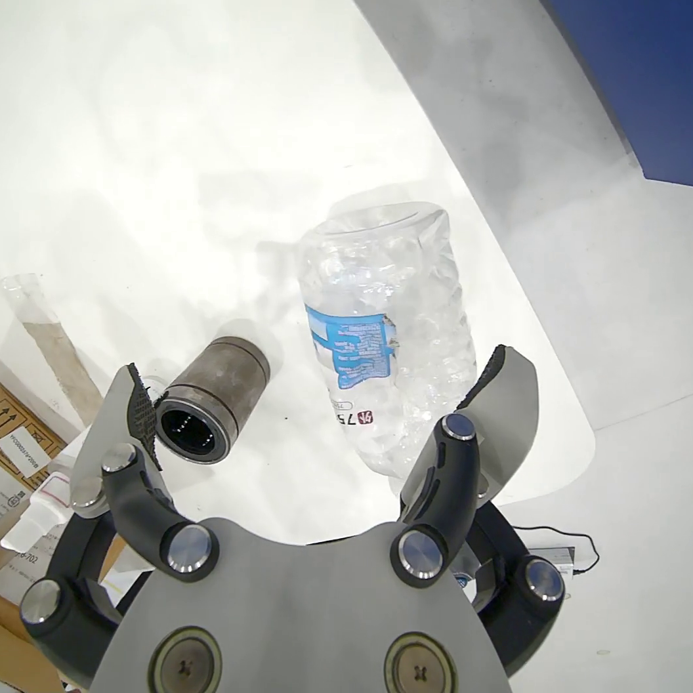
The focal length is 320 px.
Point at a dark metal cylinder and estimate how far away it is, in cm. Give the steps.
Pixel: (217, 399)
Edges: (177, 455), (242, 338)
Size in pixels = sqrt((242 - 177)^2 + (455 - 338)^2) = 134 px
True size ≈ 8.2 cm
Depth = focal length * true size / size in pixels = 320 * 8.2 / 134 = 19.6 cm
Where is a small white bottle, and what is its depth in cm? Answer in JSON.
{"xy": [27, 518], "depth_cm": 17.0}
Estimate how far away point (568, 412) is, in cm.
18.6
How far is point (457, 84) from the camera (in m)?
0.617
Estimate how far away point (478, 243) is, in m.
0.153
